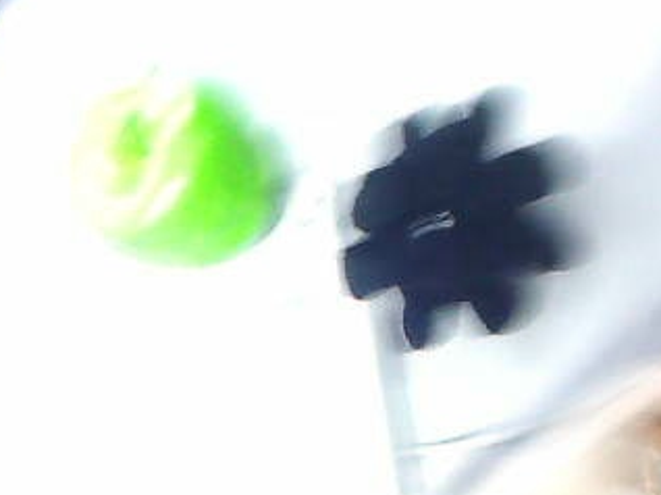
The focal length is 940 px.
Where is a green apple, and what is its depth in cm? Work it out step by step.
Position in the image: (175, 175)
Opposite edges: (173, 262), (183, 83)
Size in pixels = sqrt((183 - 173)^2 + (262 - 83)^2) = 179 px
Actual size ≈ 6.5 cm
Depth = focal length * actual size / size in pixels = 940 * 6.5 / 179 = 34.1 cm
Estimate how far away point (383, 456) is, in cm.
30.9
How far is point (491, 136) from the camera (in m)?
0.31
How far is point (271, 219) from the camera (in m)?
0.38
